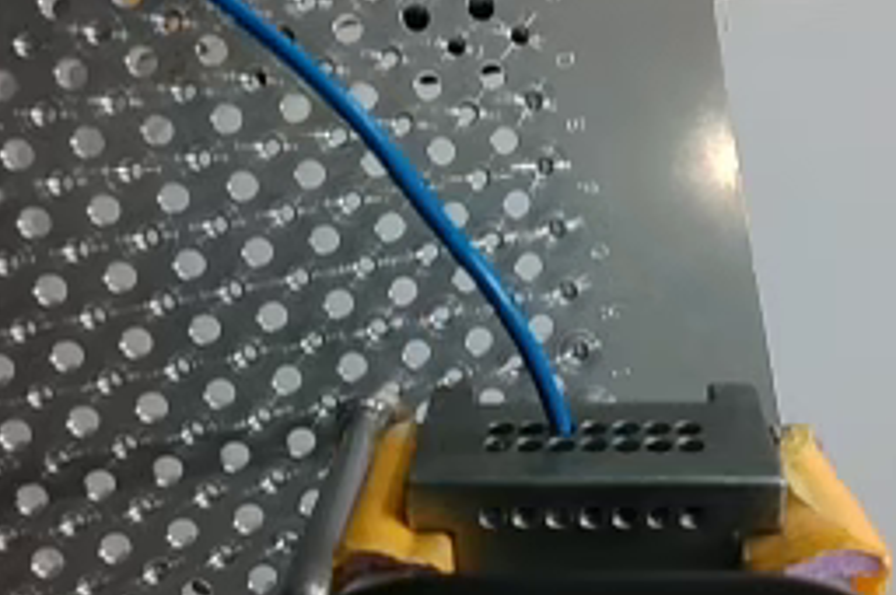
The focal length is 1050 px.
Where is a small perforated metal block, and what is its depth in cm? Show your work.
Location: (638, 495)
Endpoints: (410, 482), (778, 477)
Size in pixels = sqrt((778 - 410)**2 + (482 - 477)**2) = 368 px
Real size ~ 4.0 cm
Distance = focal length * real size / size in pixels = 1050 * 4.0 / 368 = 11.4 cm
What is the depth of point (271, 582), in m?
0.33
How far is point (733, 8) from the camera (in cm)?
36.4
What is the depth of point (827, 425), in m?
0.37
